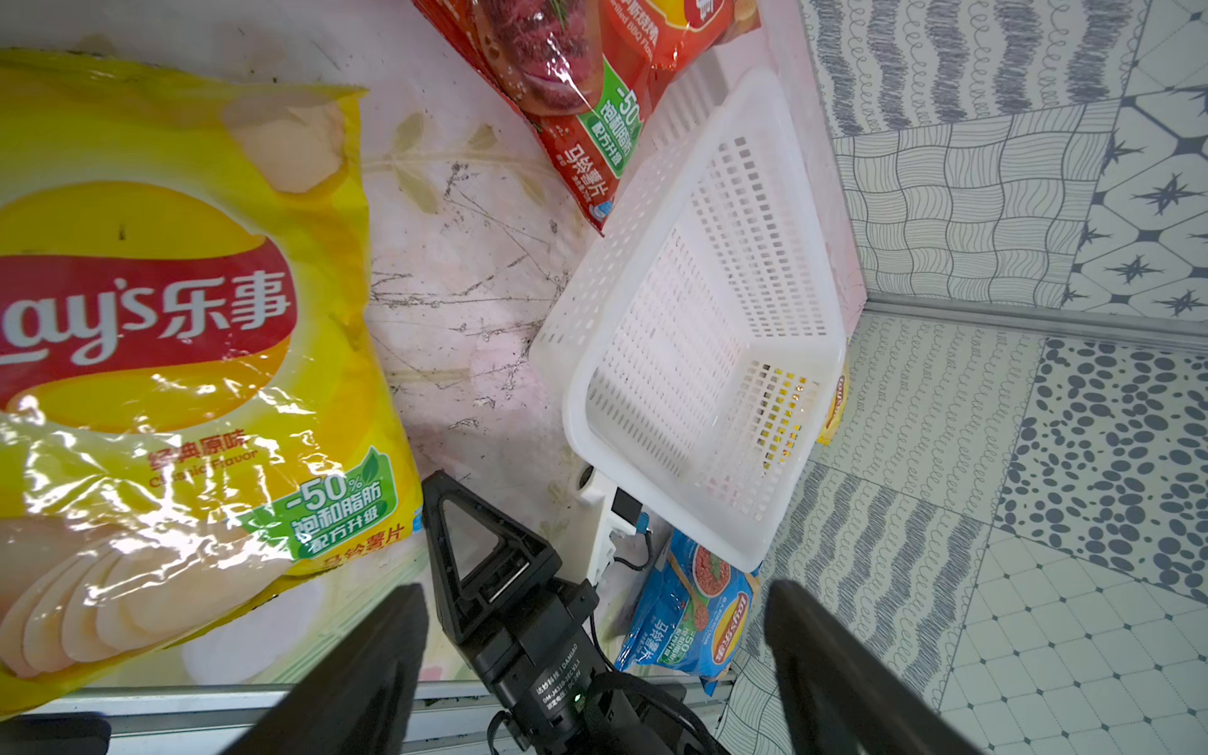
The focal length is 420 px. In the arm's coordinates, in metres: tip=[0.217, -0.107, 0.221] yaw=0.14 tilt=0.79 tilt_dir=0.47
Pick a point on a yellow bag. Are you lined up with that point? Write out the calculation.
Yellow bag: pixel (207, 465)
Going straight down, the gripper lands at: (382, 430)
Offset right in the picture ≈ -0.060 m
Offset up in the picture ≈ 0.003 m
Picture right, in the arm's axes = (cos(yaw), sin(yaw)) = (cos(0.14), sin(0.14)) = (0.990, 0.140)
Picture up, in the arm's axes = (-sin(yaw), cos(yaw)) = (-0.140, 0.990)
Move = offset right · picture right + offset up · picture up = -0.060 · (0.990, 0.140) + 0.003 · (-0.140, 0.990) = (-0.060, -0.005) m
Goal = tip + move = (0.217, -0.107) + (-0.060, -0.005) = (0.157, -0.112) m
Length of the move = √((-0.060)² + (-0.005)²) = 0.060 m
Lined up (within 0.02 m)? 0.060 ≥ 0.02, so no
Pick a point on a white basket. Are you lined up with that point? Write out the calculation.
White basket: pixel (689, 344)
Going straight down, the gripper lands at: (382, 430)
Offset right in the picture ≈ 0.321 m
Offset up in the picture ≈ -0.010 m (as if seen from straight overhead; perspective puts the point's pixel above the landing spot)
Picture right, in the arm's axes = (cos(yaw), sin(yaw)) = (cos(0.14), sin(0.14)) = (0.990, 0.140)
Picture up, in the arm's axes = (-sin(yaw), cos(yaw)) = (-0.140, 0.990)
Move = offset right · picture right + offset up · picture up = 0.321 · (0.990, 0.140) + (-0.010) · (-0.140, 0.990) = (0.319, 0.035) m
Goal = tip + move = (0.217, -0.107) + (0.319, 0.035) = (0.536, -0.072) m
Length of the move = √(0.319² + 0.035²) = 0.321 m
Lined up (within 0.02 m)? 0.321 ≥ 0.02, so no
